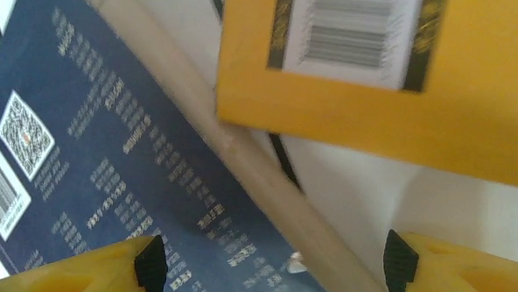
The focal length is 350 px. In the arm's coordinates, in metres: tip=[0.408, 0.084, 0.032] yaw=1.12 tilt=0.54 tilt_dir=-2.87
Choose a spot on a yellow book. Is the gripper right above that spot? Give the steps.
Yellow book: at (381, 42)
Going straight down, the gripper lands at: (275, 251)
Gap right in the picture ~ 0.028 m
Gap up in the picture ~ 0.053 m
Picture right, in the arm's axes = (cos(yaw), sin(yaw)) = (cos(1.12), sin(1.12)) = (0.436, 0.900)
Picture up, in the arm's axes = (-sin(yaw), cos(yaw)) = (-0.900, 0.436)
Move = gap right * picture right + gap up * picture up = 0.028 * (0.436, 0.900) + 0.053 * (-0.900, 0.436) = (-0.035, 0.048) m
New position = tip + move = (0.408, 0.084) + (-0.035, 0.048) = (0.373, 0.132) m
Length of the move = sqrt((-0.035)**2 + 0.048**2) = 0.059 m
Lined up (within 0.02 m)? 0.059 >= 0.02, so no
